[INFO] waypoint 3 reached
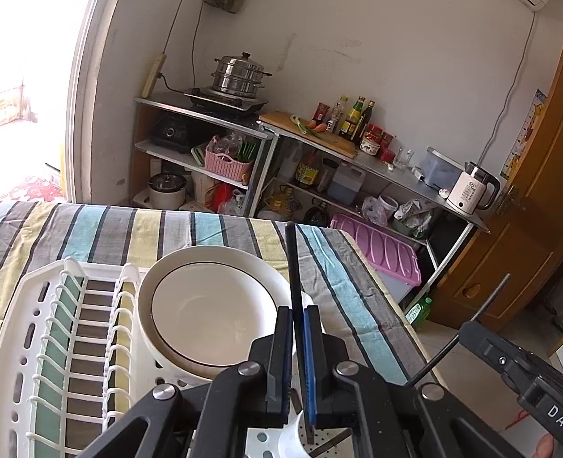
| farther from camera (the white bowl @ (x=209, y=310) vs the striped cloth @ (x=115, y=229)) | The striped cloth. |
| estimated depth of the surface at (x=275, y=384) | 7.2 centimeters. |
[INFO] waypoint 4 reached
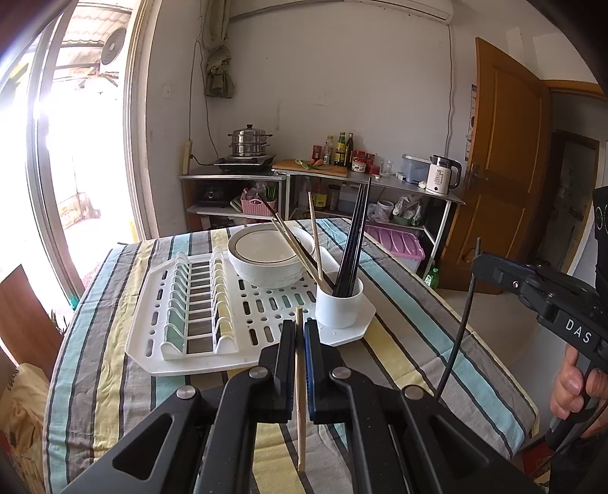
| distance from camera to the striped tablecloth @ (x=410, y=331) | 35.4 centimeters. |
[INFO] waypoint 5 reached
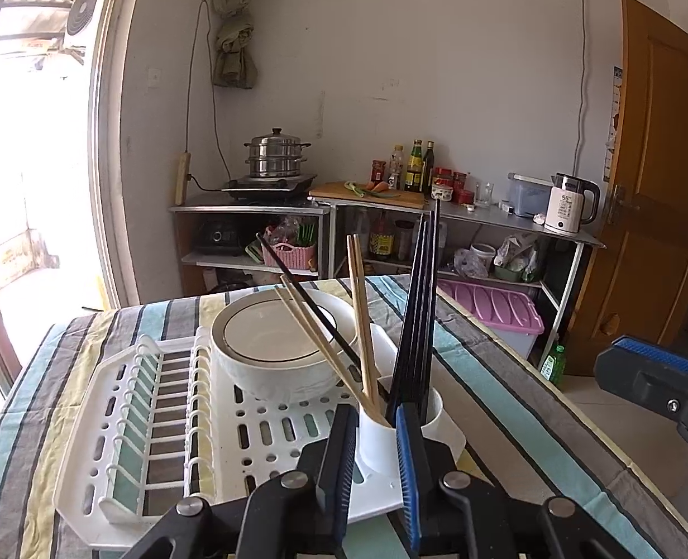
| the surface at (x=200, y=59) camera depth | 127.2 centimeters. |
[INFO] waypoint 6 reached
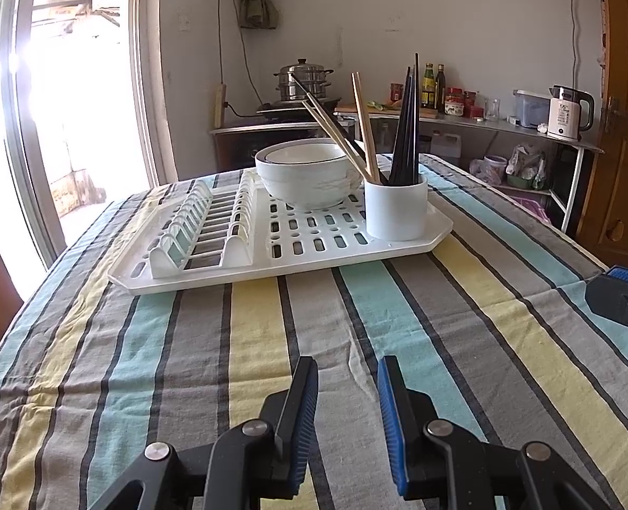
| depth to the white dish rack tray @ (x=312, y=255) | 32.4 centimeters. |
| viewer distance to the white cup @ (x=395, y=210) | 31.7 centimeters. |
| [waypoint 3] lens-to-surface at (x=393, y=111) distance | 134.4 centimeters. |
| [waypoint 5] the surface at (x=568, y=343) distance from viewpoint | 136.8 centimeters. |
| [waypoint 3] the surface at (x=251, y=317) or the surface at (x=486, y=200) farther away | The surface at (x=486, y=200). |
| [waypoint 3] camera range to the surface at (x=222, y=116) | 112.4 centimeters. |
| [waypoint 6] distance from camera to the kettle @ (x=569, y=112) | 93.2 centimeters. |
